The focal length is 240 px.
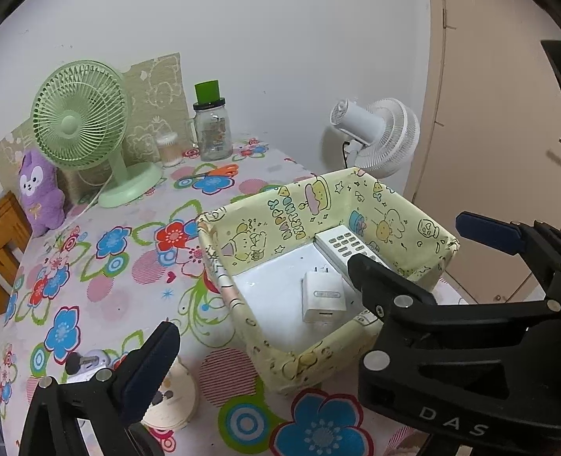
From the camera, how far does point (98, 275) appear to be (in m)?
0.284

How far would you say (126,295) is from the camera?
0.849 ft

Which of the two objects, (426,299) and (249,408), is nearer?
(426,299)

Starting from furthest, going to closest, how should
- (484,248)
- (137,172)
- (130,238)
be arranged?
(484,248), (137,172), (130,238)

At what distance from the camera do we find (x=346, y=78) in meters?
0.717

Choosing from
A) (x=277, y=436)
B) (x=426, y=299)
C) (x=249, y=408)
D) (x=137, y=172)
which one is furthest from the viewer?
(x=137, y=172)

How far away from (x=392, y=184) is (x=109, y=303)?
126.7 centimetres

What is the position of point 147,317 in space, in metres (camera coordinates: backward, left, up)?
(-0.236, 0.156, -0.100)

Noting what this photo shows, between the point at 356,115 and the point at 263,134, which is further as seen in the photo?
the point at 263,134

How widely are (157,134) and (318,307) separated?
1.933 ft

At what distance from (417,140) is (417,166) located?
57.7cm

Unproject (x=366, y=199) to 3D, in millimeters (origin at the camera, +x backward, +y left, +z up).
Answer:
(-267, -100, 35)

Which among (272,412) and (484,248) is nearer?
(272,412)

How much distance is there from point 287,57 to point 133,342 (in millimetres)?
763

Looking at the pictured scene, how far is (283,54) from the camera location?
22.78 inches

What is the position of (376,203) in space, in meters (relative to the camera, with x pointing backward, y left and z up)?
(-0.255, -0.107, 0.029)

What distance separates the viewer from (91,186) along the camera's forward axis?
19.90 inches

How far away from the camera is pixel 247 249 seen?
0.249 metres

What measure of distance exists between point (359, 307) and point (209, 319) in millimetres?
160

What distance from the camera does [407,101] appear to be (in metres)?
0.893

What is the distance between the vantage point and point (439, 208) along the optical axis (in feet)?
3.399

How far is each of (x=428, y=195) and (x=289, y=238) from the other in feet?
3.706

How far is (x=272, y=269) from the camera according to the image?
272 mm
